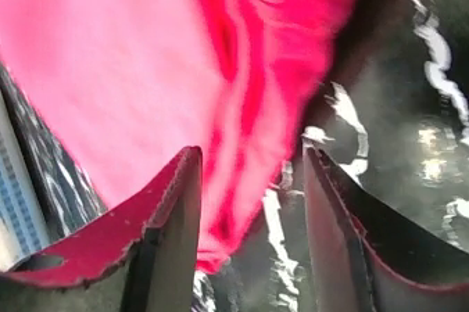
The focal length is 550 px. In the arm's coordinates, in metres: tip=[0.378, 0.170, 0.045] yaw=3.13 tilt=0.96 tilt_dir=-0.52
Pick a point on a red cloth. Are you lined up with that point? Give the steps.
Red cloth: at (164, 7)
Going straight down, the gripper lands at: (344, 117)
Offset right in the image: about -0.044 m
Offset up in the image: about 0.031 m
Image right, in the arm's axes = (cos(yaw), sin(yaw)) = (cos(3.13), sin(3.13)) = (-1.000, 0.012)
Image up, in the arm's axes = (-sin(yaw), cos(yaw)) = (-0.012, -1.000)
Move = offset right * image right + offset up * image up = -0.044 * (-1.000, 0.012) + 0.031 * (-0.012, -1.000) = (0.044, -0.032) m
Target = tip + move = (0.378, 0.170) + (0.044, -0.032) = (0.422, 0.138) m
Length of the move = sqrt(0.044^2 + (-0.032)^2) = 0.054 m
Lined up (within 0.02 m)? 0.054 >= 0.02, so no
